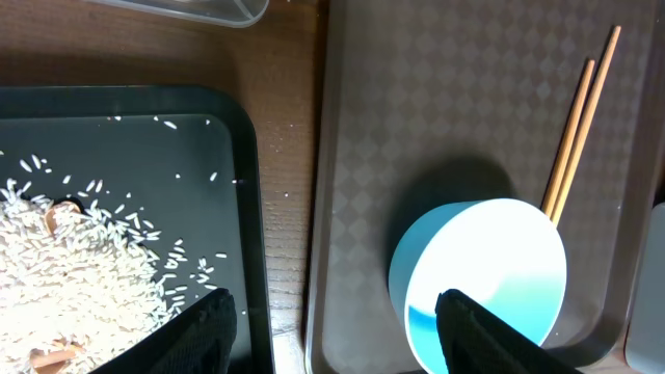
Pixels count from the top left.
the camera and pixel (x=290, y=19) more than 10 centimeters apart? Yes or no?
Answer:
Yes
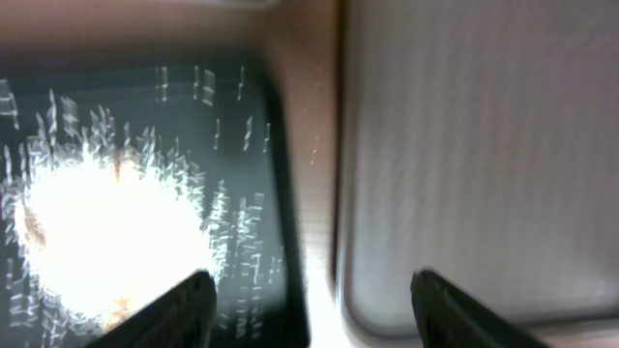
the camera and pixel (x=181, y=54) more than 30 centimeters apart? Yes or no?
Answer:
No
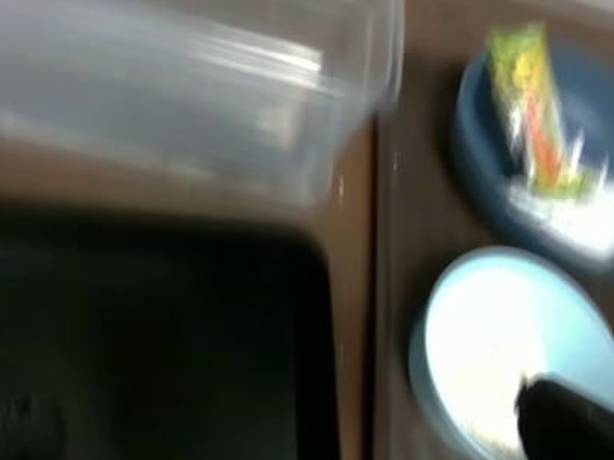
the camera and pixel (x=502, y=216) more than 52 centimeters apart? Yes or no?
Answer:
No
